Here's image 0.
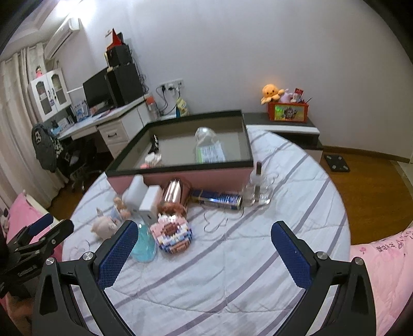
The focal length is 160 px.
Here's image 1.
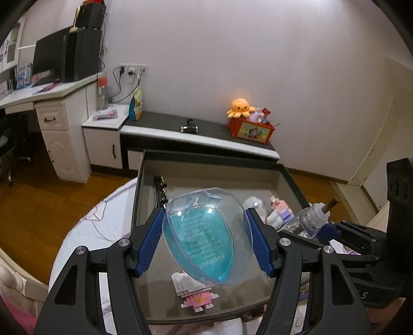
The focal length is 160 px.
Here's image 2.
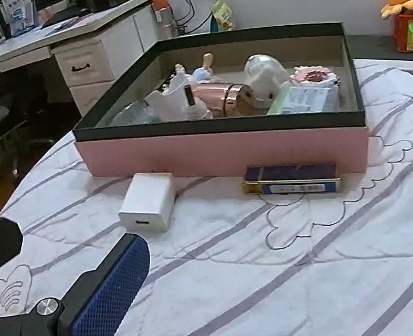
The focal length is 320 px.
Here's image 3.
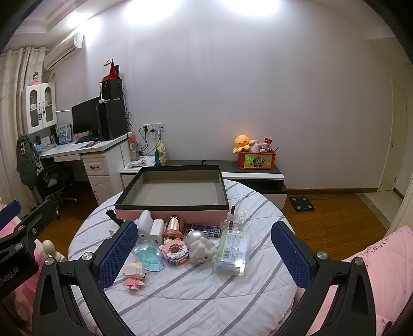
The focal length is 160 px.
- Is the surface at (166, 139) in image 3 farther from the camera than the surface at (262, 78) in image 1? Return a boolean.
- True
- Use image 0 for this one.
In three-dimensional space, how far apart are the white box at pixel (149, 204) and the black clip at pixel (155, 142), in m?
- 0.247 m
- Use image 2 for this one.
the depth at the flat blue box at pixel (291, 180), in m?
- 0.247 m
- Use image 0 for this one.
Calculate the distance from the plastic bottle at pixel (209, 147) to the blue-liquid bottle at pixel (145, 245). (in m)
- 0.210 m
